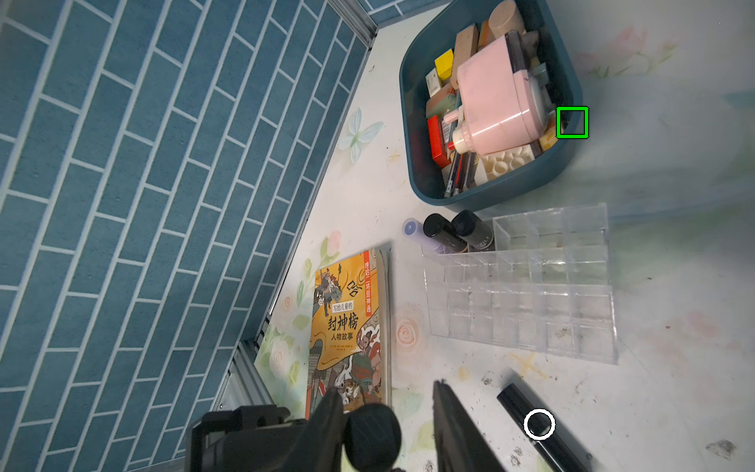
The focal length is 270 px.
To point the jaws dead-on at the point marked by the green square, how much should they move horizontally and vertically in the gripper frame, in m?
0.15 m right / 0.08 m up
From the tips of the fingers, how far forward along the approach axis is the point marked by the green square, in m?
0.16 m
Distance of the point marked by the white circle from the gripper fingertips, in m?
0.19 m
